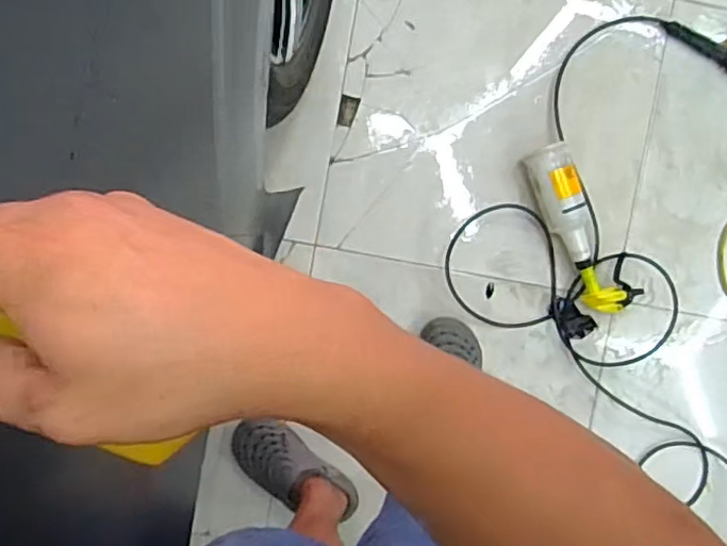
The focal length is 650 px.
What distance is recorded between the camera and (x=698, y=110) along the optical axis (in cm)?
121.9

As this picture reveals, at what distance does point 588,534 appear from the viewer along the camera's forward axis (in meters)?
0.249

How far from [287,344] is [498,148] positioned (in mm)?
1110

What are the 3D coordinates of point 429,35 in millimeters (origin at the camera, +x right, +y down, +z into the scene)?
(132, -465, 1256)

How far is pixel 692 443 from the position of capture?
1233 mm

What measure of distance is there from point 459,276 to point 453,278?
12mm

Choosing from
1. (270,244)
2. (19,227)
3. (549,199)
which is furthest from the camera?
(549,199)

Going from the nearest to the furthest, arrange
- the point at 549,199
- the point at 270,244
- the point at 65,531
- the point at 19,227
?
the point at 19,227 → the point at 65,531 → the point at 270,244 → the point at 549,199

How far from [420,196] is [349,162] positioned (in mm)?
153

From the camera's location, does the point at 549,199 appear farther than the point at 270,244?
Yes

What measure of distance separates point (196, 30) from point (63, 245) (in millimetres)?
254

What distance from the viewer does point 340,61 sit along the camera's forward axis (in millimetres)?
1251

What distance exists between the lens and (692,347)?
53.31 inches

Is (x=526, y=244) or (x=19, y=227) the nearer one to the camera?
(x=19, y=227)

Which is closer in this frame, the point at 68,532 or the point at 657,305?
the point at 68,532

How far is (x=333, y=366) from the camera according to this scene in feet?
0.703

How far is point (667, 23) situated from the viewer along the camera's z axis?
121.1cm

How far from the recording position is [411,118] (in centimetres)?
126.3

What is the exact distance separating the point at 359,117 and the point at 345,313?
1.083 metres

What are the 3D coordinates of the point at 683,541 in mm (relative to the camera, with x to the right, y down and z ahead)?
(134, 112, 256)

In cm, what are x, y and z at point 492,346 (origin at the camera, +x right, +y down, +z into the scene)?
(25.7, 14.4, 125.9)

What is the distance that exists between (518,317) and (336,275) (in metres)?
0.371

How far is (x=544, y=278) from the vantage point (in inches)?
49.25
